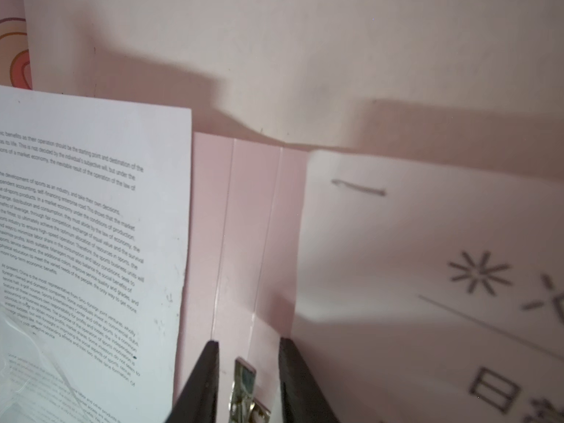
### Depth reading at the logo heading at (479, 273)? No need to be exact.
6 cm

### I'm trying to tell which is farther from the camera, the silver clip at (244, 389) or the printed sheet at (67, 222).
the printed sheet

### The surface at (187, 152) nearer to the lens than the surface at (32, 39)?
yes

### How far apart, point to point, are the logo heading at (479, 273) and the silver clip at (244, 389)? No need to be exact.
10 cm

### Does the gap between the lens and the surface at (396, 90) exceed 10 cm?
no

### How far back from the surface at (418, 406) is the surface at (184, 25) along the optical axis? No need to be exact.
4 cm

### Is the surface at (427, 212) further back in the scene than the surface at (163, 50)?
no

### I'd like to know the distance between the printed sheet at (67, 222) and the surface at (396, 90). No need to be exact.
19 cm

